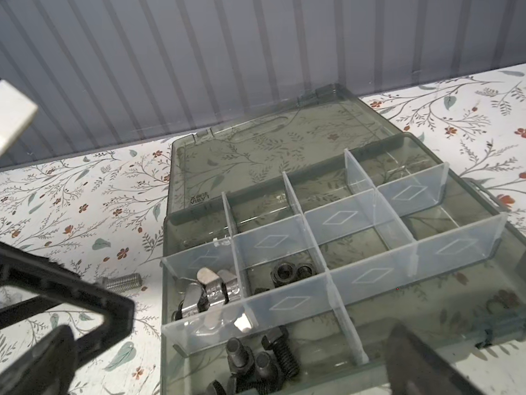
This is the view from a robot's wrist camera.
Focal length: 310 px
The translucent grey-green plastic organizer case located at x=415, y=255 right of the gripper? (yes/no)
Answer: Yes
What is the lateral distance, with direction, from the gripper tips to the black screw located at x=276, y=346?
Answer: Something like 4.0 cm right.
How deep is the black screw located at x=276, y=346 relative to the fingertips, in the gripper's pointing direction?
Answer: 10.6 cm forward.
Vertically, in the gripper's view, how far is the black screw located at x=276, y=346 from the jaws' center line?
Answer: Move 15.6 cm down.
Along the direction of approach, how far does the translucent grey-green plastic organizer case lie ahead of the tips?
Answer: The translucent grey-green plastic organizer case: 13.3 cm.
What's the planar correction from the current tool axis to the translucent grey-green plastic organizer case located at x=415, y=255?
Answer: You'd move 15.4 cm right and 9.0 cm down.
